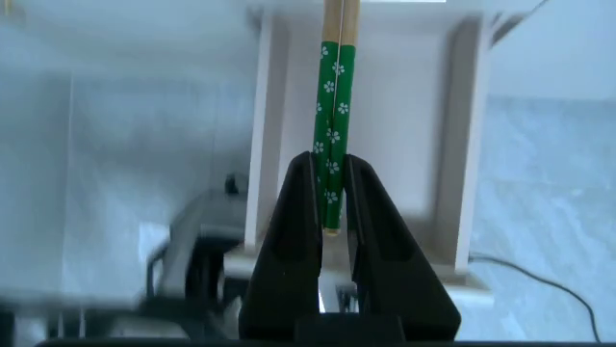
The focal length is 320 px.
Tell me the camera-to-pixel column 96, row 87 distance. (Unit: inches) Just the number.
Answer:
44.1
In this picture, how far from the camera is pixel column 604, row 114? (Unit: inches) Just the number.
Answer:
34.8
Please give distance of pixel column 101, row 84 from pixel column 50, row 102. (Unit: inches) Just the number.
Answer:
6.5
